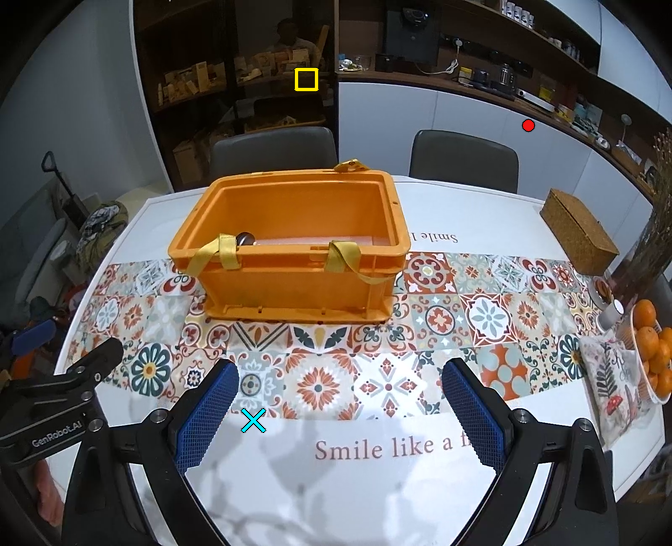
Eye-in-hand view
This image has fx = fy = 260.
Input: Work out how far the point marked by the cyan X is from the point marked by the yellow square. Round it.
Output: Around 161 centimetres, point to point.
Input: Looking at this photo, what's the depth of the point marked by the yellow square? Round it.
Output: Maybe 112 centimetres.
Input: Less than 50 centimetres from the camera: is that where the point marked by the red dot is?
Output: no
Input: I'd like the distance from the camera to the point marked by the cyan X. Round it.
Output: That's 29 centimetres.
